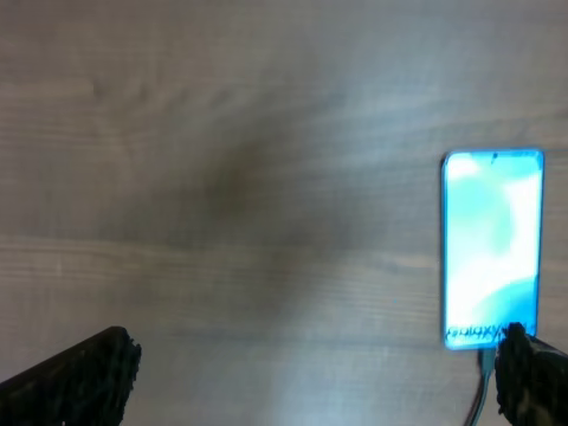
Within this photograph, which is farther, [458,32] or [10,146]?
[10,146]

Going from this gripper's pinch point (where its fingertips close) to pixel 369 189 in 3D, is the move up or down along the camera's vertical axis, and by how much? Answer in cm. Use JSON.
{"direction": "up", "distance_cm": 5.2}

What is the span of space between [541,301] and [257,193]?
24.7cm

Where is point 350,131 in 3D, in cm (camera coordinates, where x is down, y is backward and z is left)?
(-6.1, -28.6, -5.1)

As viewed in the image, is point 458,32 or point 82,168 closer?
point 458,32

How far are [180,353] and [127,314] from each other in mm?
54

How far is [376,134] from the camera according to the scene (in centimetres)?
28.5

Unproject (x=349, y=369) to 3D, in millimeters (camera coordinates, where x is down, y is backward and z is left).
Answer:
(131, -318, -55)

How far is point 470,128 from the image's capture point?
0.910 ft

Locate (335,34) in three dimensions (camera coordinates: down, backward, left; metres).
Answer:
(-0.129, -0.276, -0.038)

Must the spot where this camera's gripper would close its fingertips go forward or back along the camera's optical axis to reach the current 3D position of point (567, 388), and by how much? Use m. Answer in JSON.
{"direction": "back", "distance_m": 0.028}

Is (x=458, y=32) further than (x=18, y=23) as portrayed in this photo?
No

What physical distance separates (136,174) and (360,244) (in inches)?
7.12

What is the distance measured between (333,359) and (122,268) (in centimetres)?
18.6

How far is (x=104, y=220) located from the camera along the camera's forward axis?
0.315m

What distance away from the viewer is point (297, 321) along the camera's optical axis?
31.5 centimetres

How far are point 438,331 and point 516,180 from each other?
136mm

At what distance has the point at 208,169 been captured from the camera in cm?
30.1

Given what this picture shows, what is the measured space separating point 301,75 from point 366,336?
0.213 meters

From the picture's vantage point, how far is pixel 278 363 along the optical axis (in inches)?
12.68

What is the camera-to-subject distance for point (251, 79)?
11.30 inches

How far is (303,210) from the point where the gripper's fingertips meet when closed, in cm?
20.8

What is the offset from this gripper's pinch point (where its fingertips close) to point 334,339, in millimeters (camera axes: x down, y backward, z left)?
(70, -220, -33)

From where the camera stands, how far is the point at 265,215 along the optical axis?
0.302 m

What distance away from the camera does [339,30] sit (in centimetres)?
27.5
